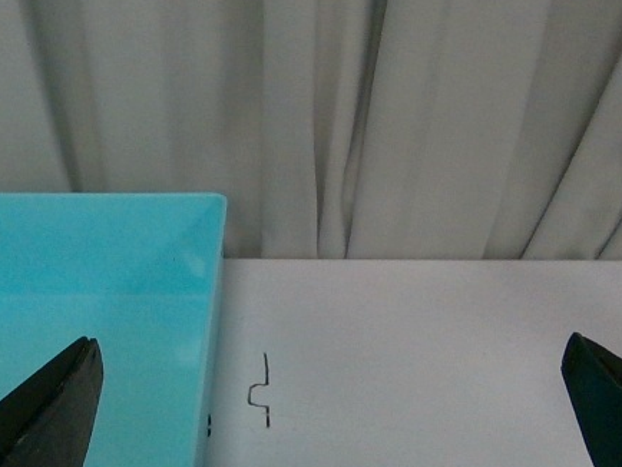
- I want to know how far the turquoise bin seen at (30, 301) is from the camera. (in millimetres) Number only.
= 488
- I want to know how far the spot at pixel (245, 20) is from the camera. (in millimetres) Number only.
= 438
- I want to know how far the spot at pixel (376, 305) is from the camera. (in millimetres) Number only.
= 517
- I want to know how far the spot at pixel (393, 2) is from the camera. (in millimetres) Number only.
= 419
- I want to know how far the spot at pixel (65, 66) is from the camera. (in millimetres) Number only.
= 446
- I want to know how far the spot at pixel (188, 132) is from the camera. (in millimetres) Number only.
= 482
